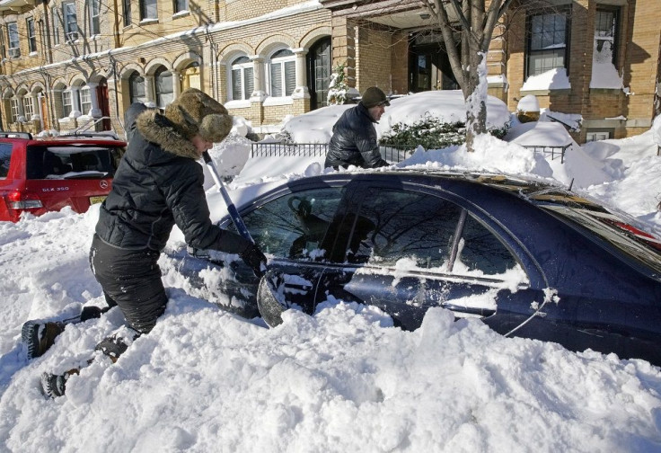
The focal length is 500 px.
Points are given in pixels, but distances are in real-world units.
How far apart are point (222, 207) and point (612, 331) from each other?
12.1 feet

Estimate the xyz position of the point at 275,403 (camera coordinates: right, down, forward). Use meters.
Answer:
(-0.24, 0.76, 2.15)

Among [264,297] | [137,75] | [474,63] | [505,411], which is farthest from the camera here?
[137,75]

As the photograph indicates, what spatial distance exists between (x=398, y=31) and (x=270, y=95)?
532cm

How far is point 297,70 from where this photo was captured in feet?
58.0

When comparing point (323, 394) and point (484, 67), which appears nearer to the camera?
point (323, 394)

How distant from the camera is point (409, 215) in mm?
2699

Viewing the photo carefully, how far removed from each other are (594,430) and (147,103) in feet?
74.4

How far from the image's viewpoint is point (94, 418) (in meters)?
2.49

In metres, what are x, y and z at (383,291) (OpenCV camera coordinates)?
(0.28, 0.34, 2.62)

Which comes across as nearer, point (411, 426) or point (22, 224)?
point (411, 426)

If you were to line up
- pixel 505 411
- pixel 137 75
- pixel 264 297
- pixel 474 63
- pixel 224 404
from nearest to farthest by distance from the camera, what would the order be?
pixel 505 411
pixel 224 404
pixel 264 297
pixel 474 63
pixel 137 75

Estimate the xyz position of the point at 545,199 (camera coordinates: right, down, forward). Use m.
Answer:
(1.12, -0.14, 2.59)

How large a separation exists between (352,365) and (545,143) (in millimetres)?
9655

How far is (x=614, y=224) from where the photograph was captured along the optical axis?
2709 millimetres

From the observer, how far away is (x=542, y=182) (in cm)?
325

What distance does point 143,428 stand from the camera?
2.31m

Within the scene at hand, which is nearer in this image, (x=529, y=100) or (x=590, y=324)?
(x=590, y=324)

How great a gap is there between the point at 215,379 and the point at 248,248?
2.50 feet

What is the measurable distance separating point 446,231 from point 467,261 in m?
0.19

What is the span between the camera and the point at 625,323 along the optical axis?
2045 mm

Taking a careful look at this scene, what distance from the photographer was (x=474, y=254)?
7.98ft

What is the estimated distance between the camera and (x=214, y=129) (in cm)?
279
